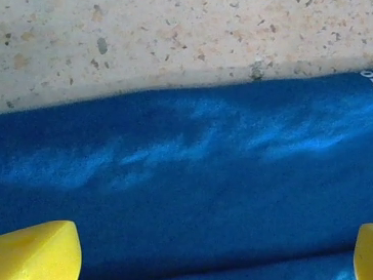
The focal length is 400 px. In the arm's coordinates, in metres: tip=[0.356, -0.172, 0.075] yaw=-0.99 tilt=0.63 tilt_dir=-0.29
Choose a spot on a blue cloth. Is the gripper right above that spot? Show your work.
Blue cloth: at (221, 170)
Spot straight below the gripper: (143, 182)
Error right in the picture ≈ 0.032 m
Error up in the picture ≈ 0.001 m
Picture right, in the arm's axes = (cos(yaw), sin(yaw)) = (cos(-0.99), sin(-0.99)) = (0.549, -0.836)
Picture up, in the arm's axes = (-sin(yaw), cos(yaw)) = (0.836, 0.549)
Move = error right * picture right + error up * picture up = 0.032 * (0.549, -0.836) + 0.001 * (0.836, 0.549) = (0.018, -0.026) m
Goal = tip + move = (0.356, -0.172) + (0.018, -0.026) = (0.374, -0.198) m
Length of the move = sqrt(0.018^2 + (-0.026)^2) = 0.032 m
Lined up (within 0.02 m)? 0.032 >= 0.02, so no
